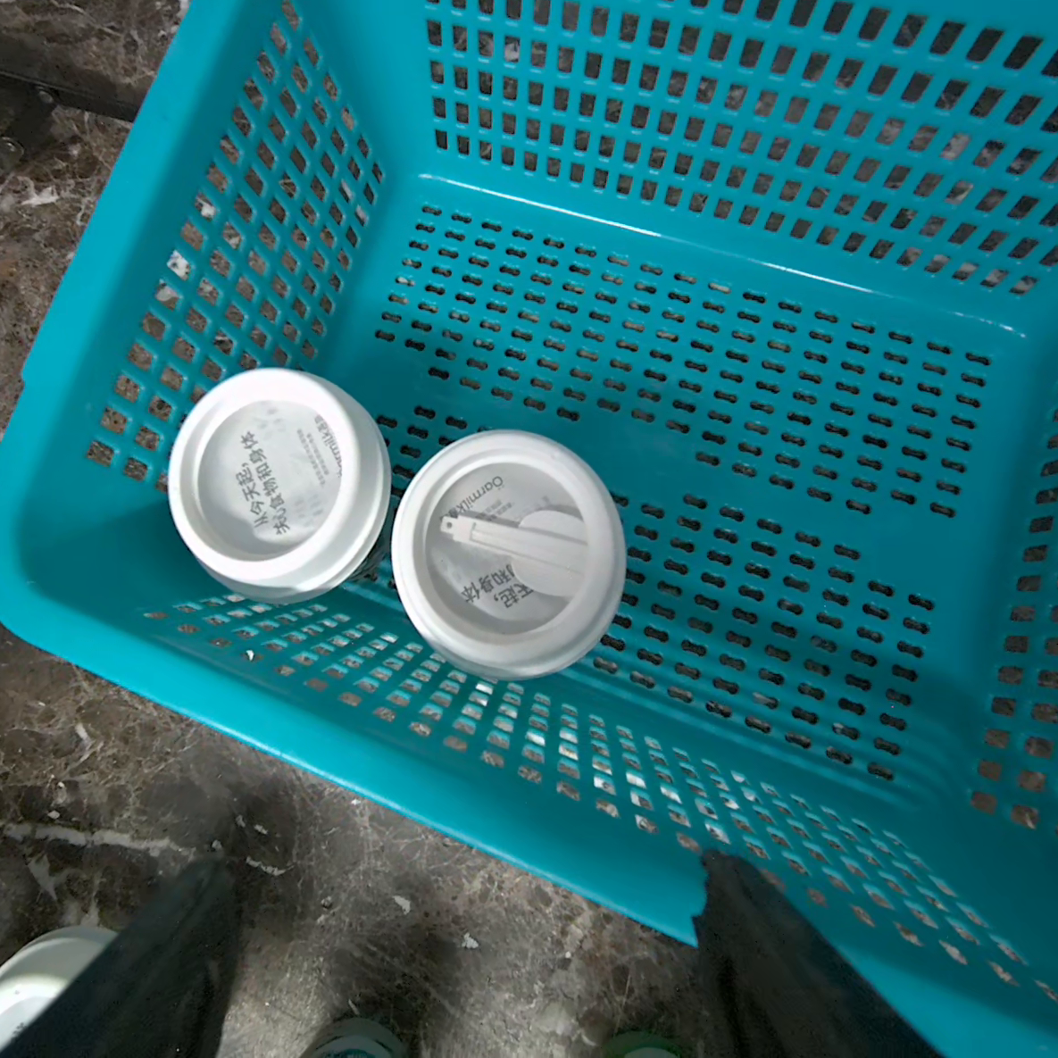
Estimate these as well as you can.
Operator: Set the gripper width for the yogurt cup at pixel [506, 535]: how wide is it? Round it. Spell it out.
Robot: Seven centimetres.
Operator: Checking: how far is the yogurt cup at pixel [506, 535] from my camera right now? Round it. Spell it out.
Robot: Eighteen centimetres.
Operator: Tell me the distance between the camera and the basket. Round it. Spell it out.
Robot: Twenty-four centimetres.
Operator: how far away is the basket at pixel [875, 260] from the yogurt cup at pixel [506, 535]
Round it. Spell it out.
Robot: Twenty centimetres.
